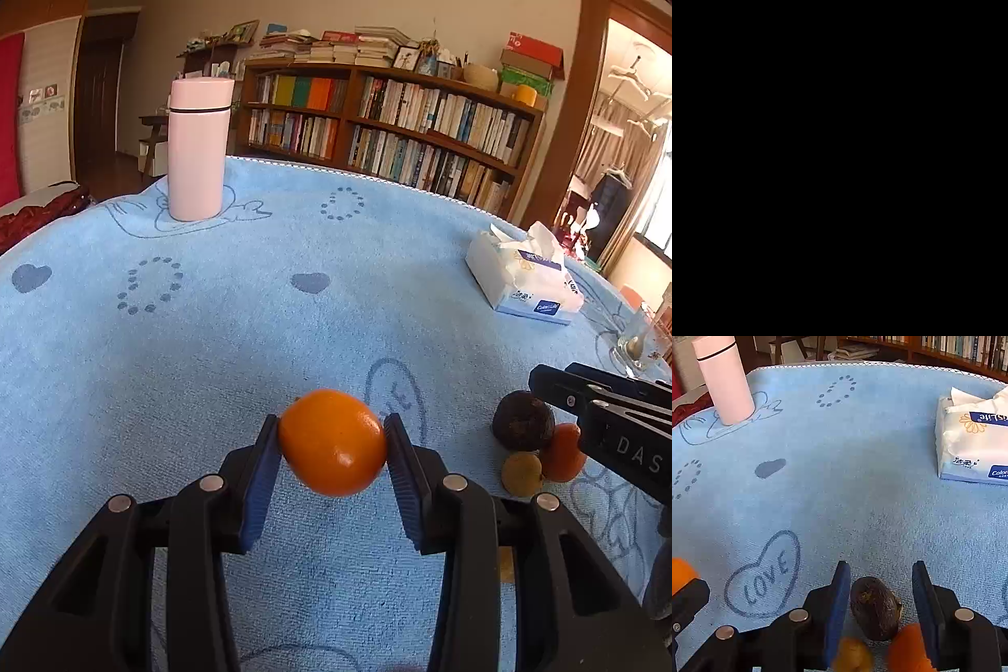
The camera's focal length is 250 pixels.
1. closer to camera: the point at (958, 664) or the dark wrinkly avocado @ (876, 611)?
point at (958, 664)
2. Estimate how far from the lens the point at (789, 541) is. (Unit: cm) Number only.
20.3
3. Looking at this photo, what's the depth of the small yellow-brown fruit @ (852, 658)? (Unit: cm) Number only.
12.1
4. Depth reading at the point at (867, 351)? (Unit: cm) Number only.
157.8
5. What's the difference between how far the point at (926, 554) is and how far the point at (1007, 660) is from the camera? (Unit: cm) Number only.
12.1
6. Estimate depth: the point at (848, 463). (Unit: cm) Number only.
25.0
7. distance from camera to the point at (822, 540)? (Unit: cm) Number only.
19.8
